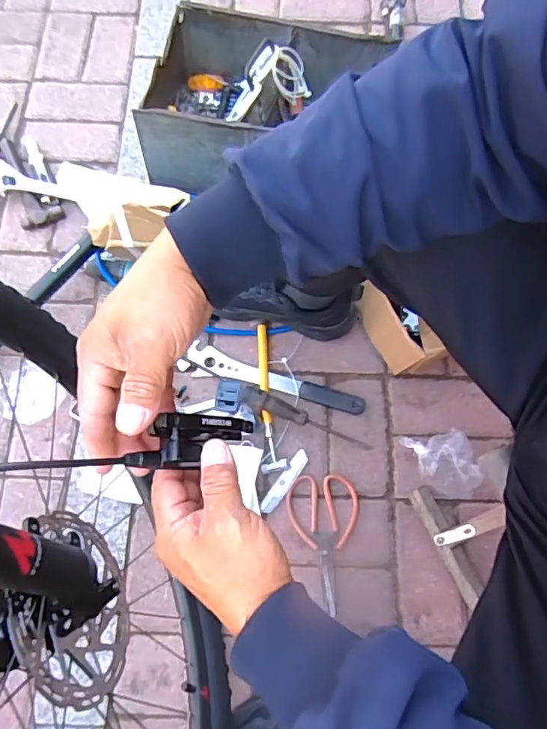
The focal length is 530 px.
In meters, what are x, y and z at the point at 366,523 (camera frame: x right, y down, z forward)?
(0.142, 0.243, 0.803)

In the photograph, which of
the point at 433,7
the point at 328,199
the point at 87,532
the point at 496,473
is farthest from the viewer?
the point at 433,7

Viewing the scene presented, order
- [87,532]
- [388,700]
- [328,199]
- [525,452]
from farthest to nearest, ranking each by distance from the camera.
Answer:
[87,532] → [525,452] → [328,199] → [388,700]

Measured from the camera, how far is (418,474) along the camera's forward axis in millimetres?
800

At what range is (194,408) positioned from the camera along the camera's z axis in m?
0.853

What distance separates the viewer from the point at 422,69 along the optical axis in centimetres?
31.8

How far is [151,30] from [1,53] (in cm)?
31.0

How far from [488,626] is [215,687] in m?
0.377

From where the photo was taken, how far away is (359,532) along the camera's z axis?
79.6cm

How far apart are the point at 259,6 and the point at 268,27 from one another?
12.94 inches

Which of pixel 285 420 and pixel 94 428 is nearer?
pixel 94 428

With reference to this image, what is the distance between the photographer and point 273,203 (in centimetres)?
32.6

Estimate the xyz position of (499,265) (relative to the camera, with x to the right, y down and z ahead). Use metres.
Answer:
(0.172, -0.075, 0.404)

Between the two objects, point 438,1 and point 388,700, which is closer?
point 388,700

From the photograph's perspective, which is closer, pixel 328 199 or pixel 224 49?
pixel 328 199

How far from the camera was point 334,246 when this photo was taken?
35.0 cm

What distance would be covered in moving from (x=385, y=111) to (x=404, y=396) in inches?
23.67

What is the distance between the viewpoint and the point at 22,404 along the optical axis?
0.819 m

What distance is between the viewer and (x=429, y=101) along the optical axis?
311 mm

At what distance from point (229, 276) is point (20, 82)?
38.79 inches

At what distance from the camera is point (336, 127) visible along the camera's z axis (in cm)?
32.9

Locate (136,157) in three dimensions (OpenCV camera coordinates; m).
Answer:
(-0.263, -0.399, 1.015)

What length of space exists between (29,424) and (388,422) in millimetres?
565
